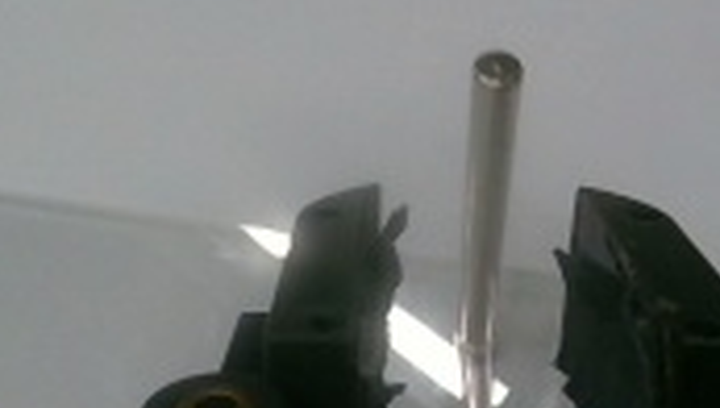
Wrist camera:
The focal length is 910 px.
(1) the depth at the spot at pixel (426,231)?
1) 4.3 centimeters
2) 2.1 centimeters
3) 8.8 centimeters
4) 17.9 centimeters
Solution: 4) 17.9 centimeters
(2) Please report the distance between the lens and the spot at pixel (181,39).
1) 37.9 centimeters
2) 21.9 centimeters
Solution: 2) 21.9 centimeters
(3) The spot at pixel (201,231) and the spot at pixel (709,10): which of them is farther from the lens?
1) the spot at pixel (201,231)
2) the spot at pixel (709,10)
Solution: 2) the spot at pixel (709,10)
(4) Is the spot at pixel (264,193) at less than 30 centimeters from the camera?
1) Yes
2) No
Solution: 1) Yes
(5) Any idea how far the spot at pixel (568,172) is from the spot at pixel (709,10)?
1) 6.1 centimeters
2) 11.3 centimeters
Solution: 1) 6.1 centimeters
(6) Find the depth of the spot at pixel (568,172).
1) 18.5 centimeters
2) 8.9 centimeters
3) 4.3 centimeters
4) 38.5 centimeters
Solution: 1) 18.5 centimeters
